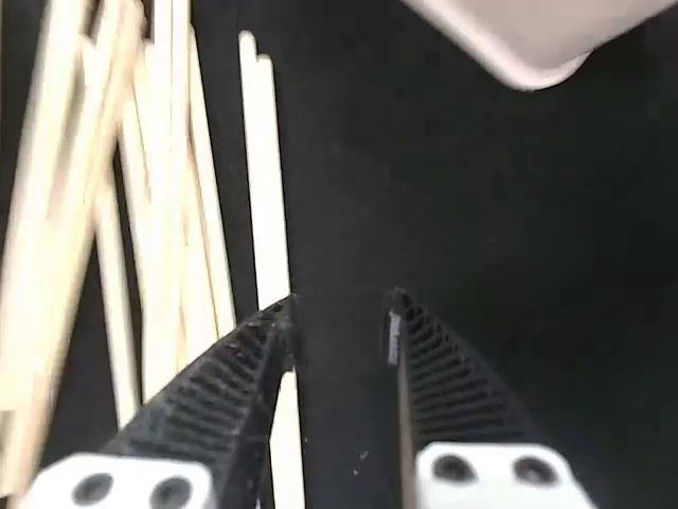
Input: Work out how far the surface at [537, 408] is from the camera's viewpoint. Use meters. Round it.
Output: 0.19 m
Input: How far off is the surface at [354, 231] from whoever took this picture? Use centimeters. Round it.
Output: 18 cm
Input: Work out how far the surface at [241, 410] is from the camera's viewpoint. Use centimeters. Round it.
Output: 9 cm
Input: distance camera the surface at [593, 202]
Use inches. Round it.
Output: 7 in
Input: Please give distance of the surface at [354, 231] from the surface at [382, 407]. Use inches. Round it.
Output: 3 in
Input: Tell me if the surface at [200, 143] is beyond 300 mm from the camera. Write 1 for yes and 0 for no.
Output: 0
